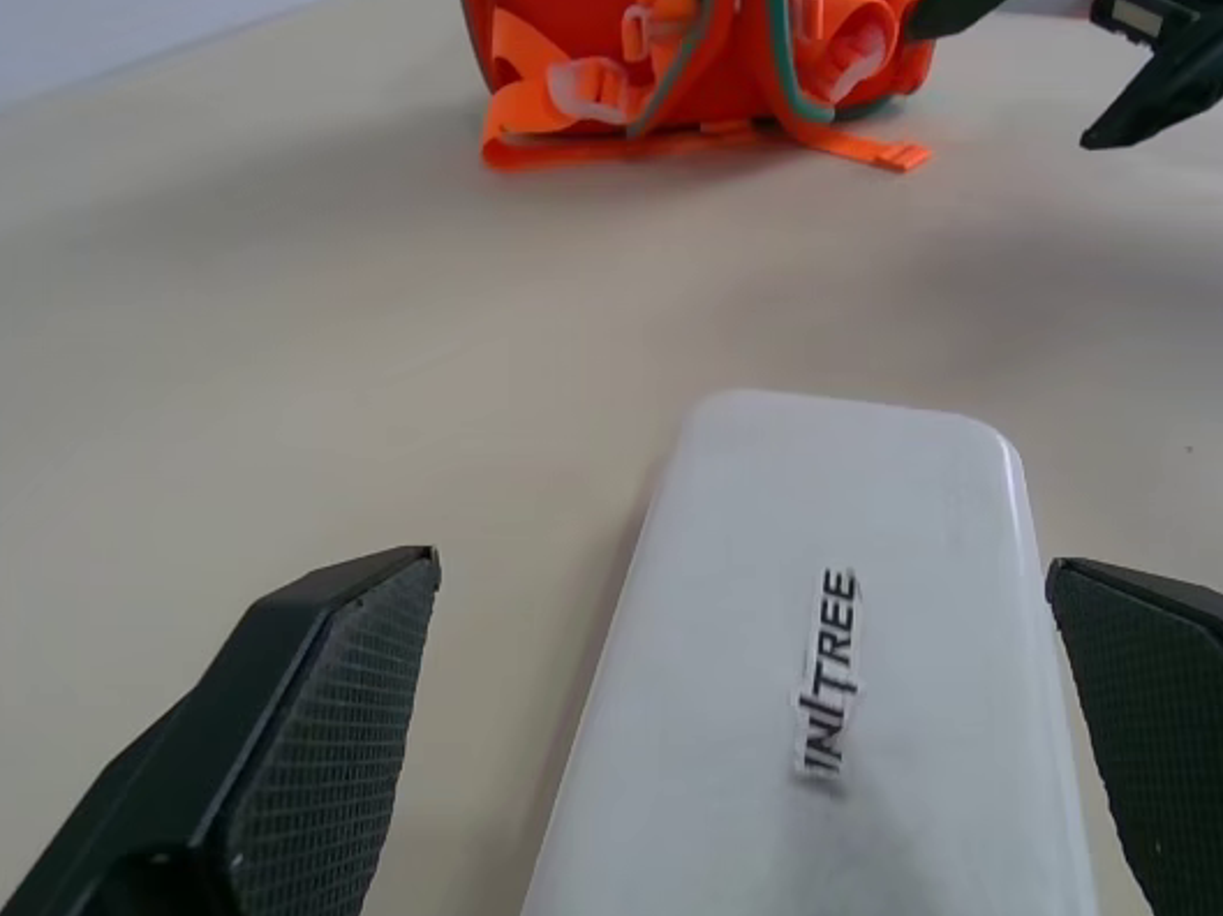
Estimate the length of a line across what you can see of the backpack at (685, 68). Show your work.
True size ≈ 19.2 cm
Opposite edges: (482, 68), (928, 68)
Apparent size = 928 - 482 = 446 px
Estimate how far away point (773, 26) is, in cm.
34.4
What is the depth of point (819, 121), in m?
0.381
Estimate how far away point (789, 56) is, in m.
0.355
